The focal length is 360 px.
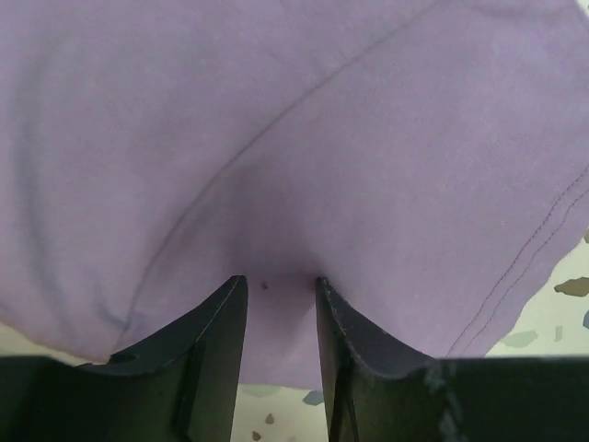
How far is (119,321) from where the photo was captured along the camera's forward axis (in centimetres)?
16.3

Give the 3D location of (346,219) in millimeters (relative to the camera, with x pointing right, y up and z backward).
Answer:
(19, 2, -145)

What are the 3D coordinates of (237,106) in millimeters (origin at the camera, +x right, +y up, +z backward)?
(-22, 41, -124)

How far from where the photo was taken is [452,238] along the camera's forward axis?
15.2 cm

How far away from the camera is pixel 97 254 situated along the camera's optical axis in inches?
5.78

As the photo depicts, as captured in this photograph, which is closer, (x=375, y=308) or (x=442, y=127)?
(x=442, y=127)

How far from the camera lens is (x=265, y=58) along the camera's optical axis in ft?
0.386

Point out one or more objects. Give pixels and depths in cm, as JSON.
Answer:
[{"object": "purple cloth", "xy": [304, 137], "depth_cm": 13.0}]

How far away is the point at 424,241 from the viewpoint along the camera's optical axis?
15.2 centimetres

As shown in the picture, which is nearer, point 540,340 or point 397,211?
point 397,211

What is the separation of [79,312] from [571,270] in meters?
0.224

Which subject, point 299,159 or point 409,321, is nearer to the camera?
point 299,159

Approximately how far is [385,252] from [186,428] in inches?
4.29

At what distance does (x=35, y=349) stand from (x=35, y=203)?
0.078 m

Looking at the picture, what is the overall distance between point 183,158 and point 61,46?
0.050 m

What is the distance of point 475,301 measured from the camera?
0.168m

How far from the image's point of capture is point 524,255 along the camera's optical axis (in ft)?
0.517

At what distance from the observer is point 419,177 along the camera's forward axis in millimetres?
139
